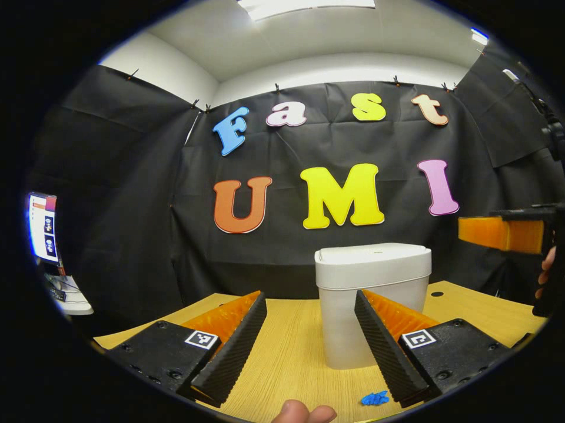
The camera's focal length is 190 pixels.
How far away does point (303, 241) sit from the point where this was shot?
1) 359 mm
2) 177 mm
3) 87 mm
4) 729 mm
4)
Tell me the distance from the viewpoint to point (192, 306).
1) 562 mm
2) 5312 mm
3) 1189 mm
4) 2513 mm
1)
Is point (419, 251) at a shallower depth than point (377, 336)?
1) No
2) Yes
1)
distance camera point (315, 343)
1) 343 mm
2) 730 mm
1)
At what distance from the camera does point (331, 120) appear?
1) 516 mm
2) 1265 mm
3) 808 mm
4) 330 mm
3)
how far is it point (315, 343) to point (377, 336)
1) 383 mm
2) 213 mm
1)
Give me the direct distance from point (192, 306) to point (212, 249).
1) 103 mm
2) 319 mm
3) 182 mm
2)
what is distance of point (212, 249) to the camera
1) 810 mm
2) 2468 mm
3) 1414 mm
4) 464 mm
1)
